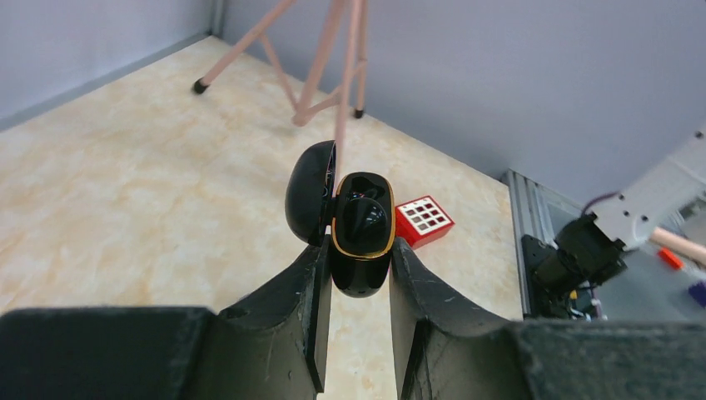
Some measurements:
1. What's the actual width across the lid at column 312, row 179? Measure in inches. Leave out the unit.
0.6
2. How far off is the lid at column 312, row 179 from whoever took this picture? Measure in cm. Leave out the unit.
12.3
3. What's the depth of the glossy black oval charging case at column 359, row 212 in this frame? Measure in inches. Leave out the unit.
4.8
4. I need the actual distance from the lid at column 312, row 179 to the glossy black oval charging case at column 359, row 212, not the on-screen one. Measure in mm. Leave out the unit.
19
